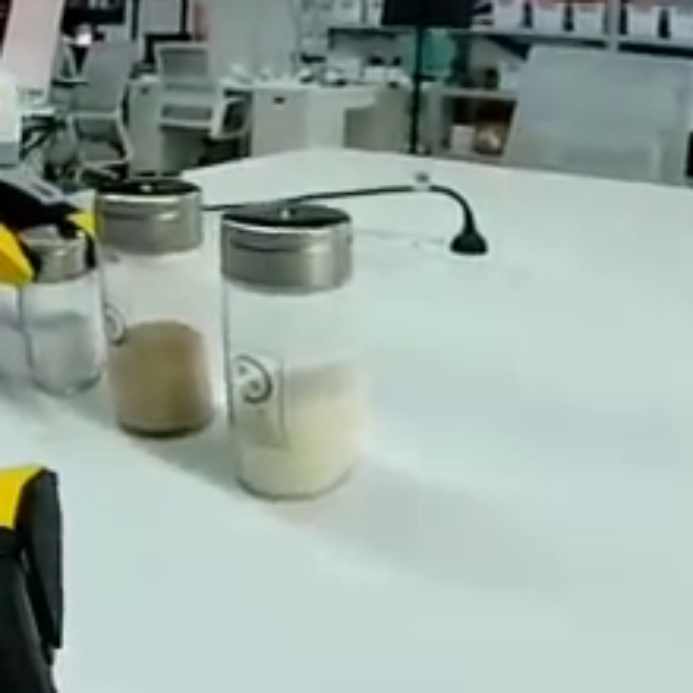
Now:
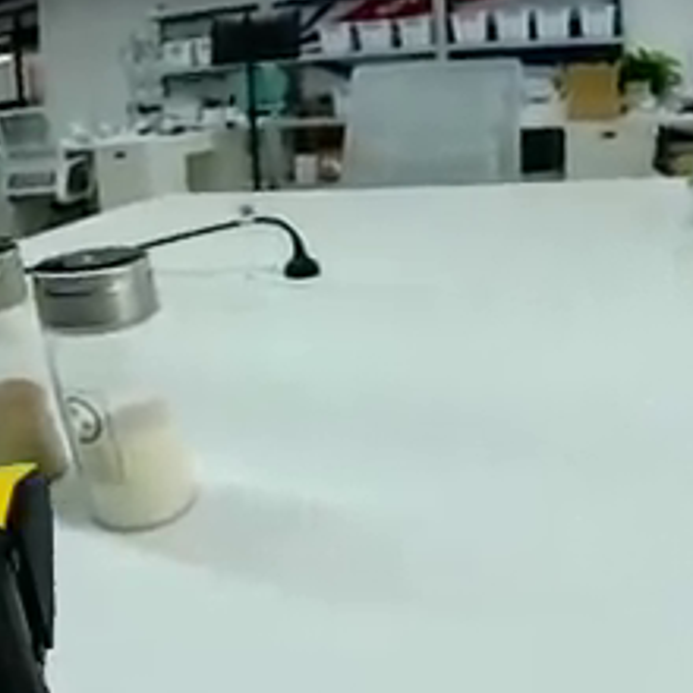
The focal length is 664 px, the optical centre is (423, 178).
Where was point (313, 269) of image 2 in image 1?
[481, 246]
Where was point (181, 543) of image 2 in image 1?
[325, 516]
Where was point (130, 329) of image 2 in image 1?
[322, 293]
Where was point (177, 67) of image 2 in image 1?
[346, 22]
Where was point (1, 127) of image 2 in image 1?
[161, 58]
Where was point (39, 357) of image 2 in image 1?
[211, 306]
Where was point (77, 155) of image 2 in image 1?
[235, 95]
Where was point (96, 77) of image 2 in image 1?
[262, 21]
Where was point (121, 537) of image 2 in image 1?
[266, 503]
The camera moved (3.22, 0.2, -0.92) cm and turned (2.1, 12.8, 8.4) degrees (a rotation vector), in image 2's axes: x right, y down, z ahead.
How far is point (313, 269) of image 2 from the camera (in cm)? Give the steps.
Match in image 1: (481, 246)
Lens distortion: small
With the camera's turn undone = (481, 246) rotated by (-2.1, -12.8, -8.4) degrees = (344, 273)
Parallax in x = 344 - 313 = 31 px
Pixels from centre = 344 - 423 = -79 px
Depth = (focal length * move right - pixels from centre * move ahead) / parallax = (664 * 3.22 - (-79) * (-0.92)) / 31 = (2138.08 - 72.68) / 31 = 2065.4 / 31 = 66.6 cm
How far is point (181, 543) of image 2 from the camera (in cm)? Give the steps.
Match in image 1: (325, 516)
Lens distortion: too large to triangulate
Estimated depth ~ 24.4 cm
